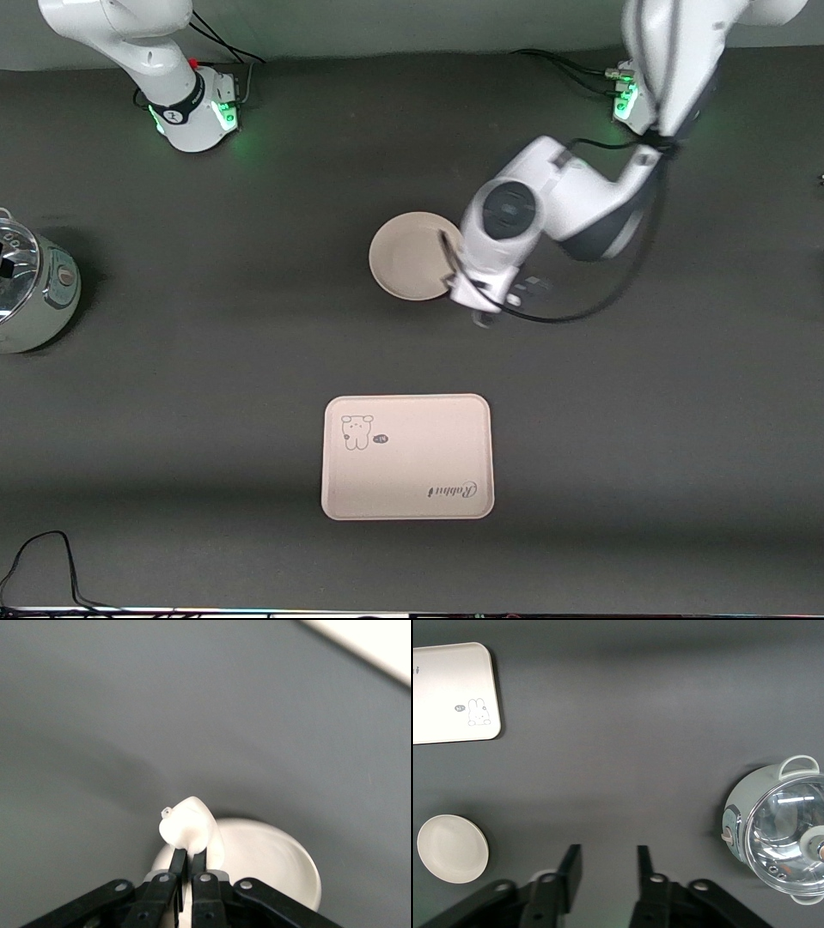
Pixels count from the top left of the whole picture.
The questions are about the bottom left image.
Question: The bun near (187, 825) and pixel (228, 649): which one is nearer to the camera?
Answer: bun near (187, 825)

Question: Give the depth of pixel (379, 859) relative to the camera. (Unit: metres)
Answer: 0.304

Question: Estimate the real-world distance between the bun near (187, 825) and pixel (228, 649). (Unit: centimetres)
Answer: 17.3

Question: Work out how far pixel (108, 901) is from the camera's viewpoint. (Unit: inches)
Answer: 4.0

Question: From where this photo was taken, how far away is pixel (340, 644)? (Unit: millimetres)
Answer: 231

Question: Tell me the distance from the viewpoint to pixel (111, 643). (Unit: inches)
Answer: 9.3

